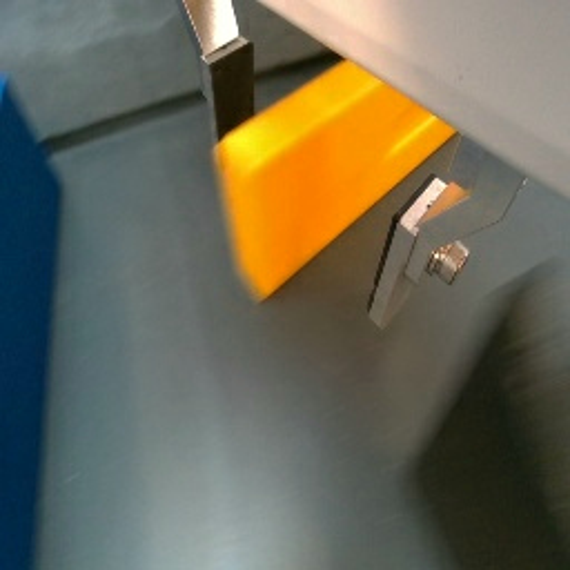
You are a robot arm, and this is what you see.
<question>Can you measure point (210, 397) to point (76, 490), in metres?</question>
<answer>About 0.051 metres apart.</answer>
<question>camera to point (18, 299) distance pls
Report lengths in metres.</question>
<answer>That's 0.135 metres.</answer>
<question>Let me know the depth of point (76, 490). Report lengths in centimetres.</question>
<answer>12.0 centimetres.</answer>
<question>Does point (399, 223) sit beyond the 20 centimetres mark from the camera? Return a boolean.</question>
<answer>false</answer>
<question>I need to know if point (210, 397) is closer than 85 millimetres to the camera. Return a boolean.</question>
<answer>false</answer>
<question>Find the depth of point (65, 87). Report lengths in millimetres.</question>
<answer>216 millimetres.</answer>
